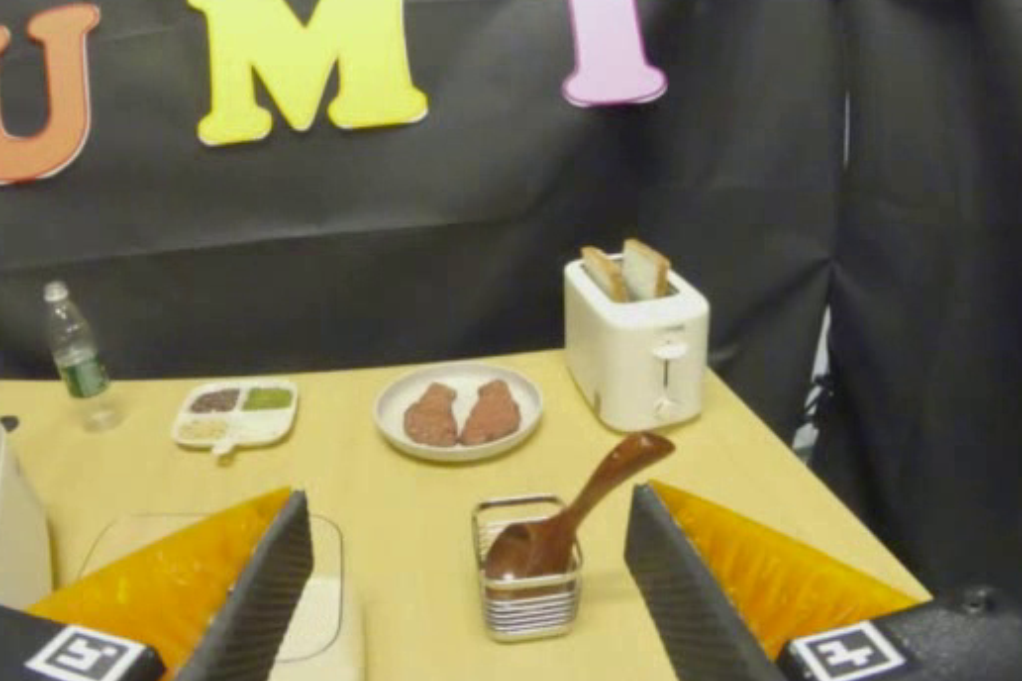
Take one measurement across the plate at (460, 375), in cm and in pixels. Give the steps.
Actual size ~ 19.6 cm
Edge pixels: (375, 412), (541, 412)
Apparent size = 541 - 375 = 166 px
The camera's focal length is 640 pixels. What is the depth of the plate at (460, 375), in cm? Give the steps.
Distance = focal length * actual size / apparent size = 640 * 19.6 / 166 = 75.6 cm
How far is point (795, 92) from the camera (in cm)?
92.2
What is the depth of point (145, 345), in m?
0.934
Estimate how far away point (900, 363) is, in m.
0.841
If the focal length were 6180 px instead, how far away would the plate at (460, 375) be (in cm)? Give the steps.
Distance = focal length * actual size / apparent size = 6180 * 19.6 / 166 = 729.7 cm
